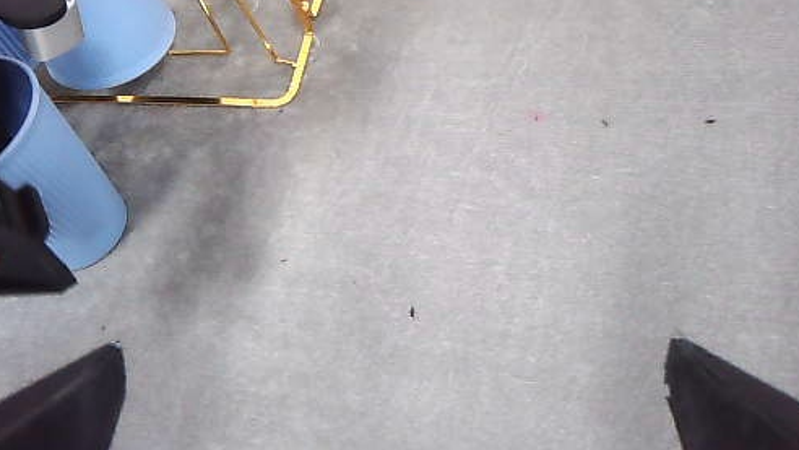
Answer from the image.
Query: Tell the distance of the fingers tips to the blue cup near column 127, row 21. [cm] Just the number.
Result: 35.9
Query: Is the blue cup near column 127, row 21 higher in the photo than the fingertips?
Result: yes
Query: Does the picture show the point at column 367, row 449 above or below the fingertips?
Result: below
